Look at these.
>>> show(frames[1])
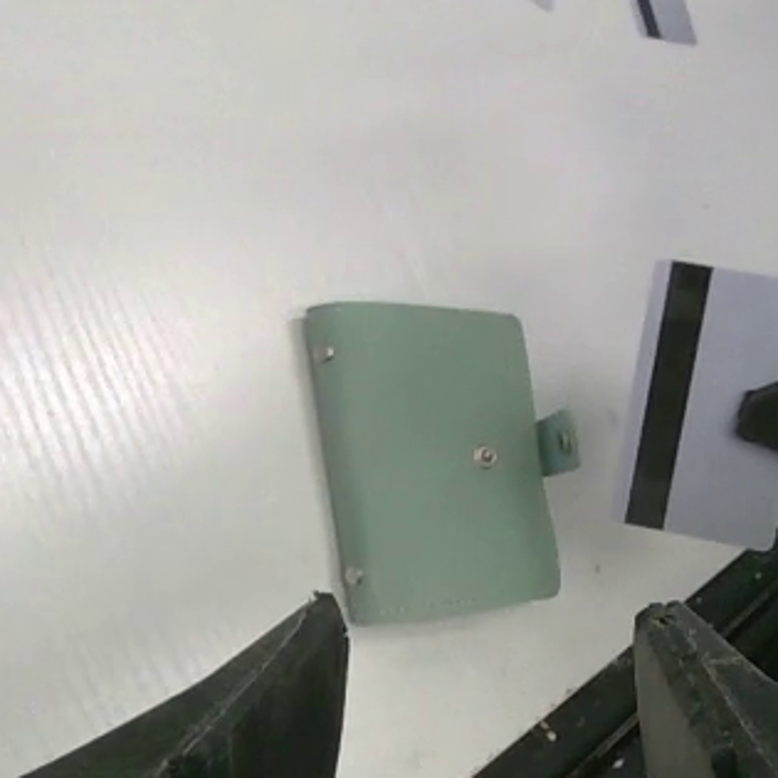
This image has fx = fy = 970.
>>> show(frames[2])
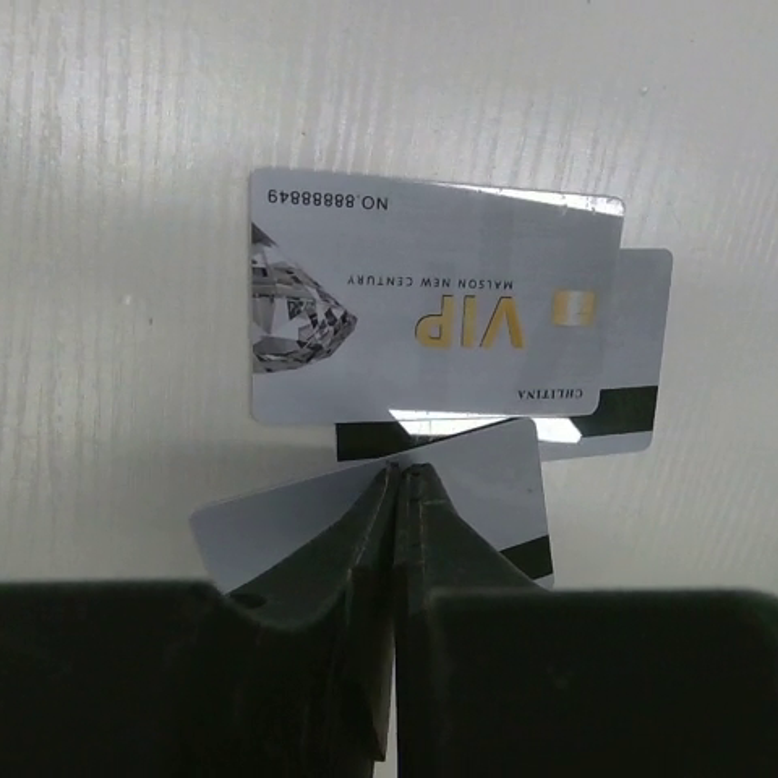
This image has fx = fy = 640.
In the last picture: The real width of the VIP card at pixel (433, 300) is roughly 5 cm.
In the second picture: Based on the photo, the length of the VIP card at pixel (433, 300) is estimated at 9 cm.
